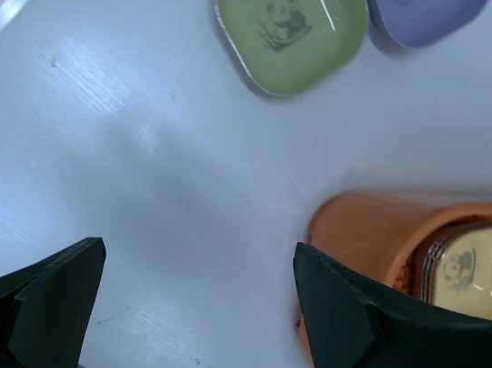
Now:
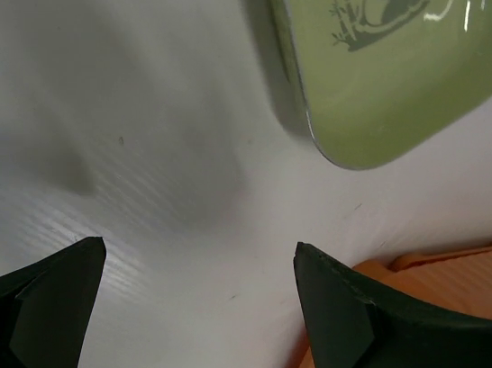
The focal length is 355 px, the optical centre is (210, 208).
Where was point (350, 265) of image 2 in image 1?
[328, 190]
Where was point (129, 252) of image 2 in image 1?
[180, 156]
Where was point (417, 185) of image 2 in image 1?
[358, 130]
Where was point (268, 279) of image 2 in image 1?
[266, 190]
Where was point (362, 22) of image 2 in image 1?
[277, 38]
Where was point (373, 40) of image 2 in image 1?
[286, 45]
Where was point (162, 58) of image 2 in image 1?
[186, 60]
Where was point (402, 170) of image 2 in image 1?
[339, 118]
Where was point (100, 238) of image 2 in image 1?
on the gripper
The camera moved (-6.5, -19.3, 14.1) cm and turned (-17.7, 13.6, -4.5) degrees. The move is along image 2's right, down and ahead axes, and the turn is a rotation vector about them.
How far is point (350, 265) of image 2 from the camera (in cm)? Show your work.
Same point in image 1: (328, 190)
Lens distortion: small
Without the rotation = (328, 190) rotated by (17.7, -13.6, 4.5) degrees = (249, 84)
Parallax in y = 84 - 265 = -181 px
Pixels from centre = 84 - 208 = -124 px
Depth = (focal length * move down - pixels from centre * move ahead) / parallax = (355 * (-19.3) - (-124) * 14.1) / (-181) = (-6851.5 - (-1748.4)) / (-181) = -5103.1 / (-181) = 28.2 cm
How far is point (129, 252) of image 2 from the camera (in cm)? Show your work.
Same point in image 1: (180, 156)
Lens distortion: small
Without the rotation = (180, 156) rotated by (17.7, -13.6, 4.5) degrees = (93, 22)
Parallax in y = 22 - 252 = -230 px
Pixels from centre = 22 - 208 = -186 px
Depth = (focal length * move down - pixels from centre * move ahead) / parallax = (355 * (-19.3) - (-186) * 14.1) / (-230) = (-6851.5 - (-2622.6)) / (-230) = -4228.9 / (-230) = 18.4 cm
